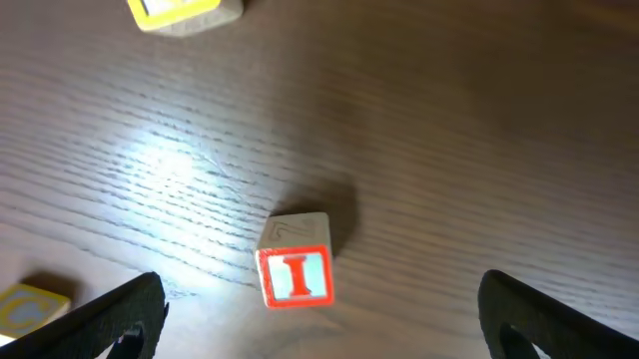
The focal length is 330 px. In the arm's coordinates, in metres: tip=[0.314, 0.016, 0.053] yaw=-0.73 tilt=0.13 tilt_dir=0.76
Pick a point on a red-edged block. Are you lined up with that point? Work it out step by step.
Red-edged block: pixel (294, 268)
Going straight down, the gripper lands at: (315, 231)
Error right in the picture ≈ -0.009 m
Error up in the picture ≈ -0.014 m
Picture right, in the arm's axes = (cos(yaw), sin(yaw)) = (cos(-0.73), sin(-0.73)) = (0.745, -0.667)
Picture up, in the arm's axes = (-sin(yaw), cos(yaw)) = (0.667, 0.745)
Move = error right × picture right + error up × picture up = -0.009 × (0.745, -0.667) + (-0.014) × (0.667, 0.745) = (-0.016, -0.004) m
Goal = tip + move = (0.314, 0.016) + (-0.016, -0.004) = (0.298, 0.012) m
Distance to move = √((-0.016)² + (-0.004)²) = 0.016 m
Lined up (within 0.02 m)? 0.016 < 0.02, so yes
